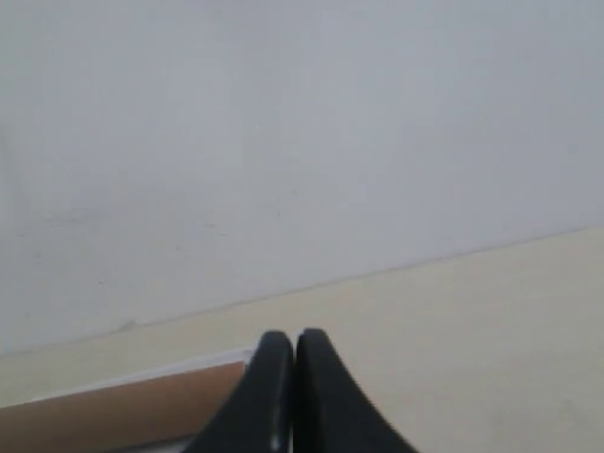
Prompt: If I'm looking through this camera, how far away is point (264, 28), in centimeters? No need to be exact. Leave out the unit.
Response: 61

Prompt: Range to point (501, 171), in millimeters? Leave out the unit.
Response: 702

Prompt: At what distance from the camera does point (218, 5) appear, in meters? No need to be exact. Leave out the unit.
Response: 0.60

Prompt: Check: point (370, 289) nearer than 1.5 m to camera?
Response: Yes.

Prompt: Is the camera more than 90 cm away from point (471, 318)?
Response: No.

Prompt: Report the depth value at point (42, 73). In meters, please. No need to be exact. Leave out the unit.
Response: 0.61

